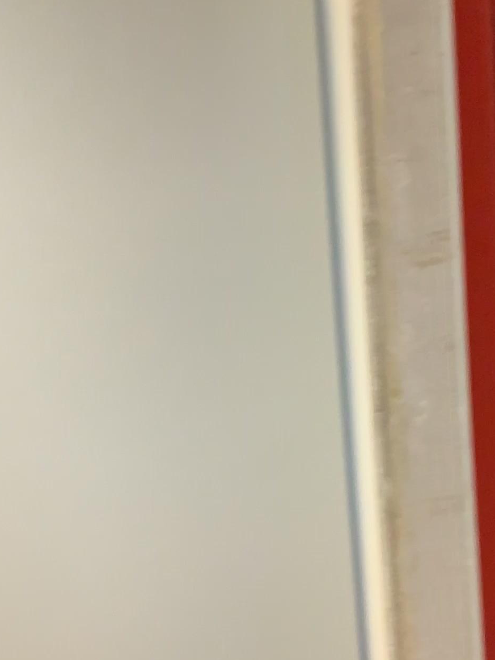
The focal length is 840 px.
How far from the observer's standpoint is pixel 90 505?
38.0 inches

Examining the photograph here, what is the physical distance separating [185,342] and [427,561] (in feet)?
1.32

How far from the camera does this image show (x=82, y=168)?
3.15 ft

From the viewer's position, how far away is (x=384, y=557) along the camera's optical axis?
1.08 m

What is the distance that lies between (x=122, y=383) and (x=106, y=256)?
0.48 ft

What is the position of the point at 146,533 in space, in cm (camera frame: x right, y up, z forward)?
(-12, -24, 99)

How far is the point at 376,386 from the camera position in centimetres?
105

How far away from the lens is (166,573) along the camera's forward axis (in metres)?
1.00

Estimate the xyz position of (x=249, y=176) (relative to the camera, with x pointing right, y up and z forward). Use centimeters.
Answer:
(0, 19, 104)

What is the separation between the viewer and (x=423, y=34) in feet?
3.24

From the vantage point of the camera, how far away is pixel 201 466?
102 cm

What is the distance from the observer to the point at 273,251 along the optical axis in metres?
1.05

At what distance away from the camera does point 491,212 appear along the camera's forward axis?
937 millimetres

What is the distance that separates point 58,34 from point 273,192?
1.00 feet

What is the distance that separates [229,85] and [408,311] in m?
0.35

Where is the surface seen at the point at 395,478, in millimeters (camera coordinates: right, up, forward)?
(185, -184, 1031)
